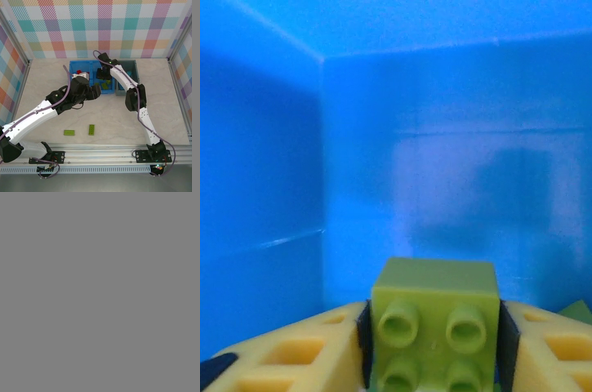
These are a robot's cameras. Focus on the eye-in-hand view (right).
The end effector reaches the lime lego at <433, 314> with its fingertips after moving 0 cm right, 1 cm up and 1 cm back.
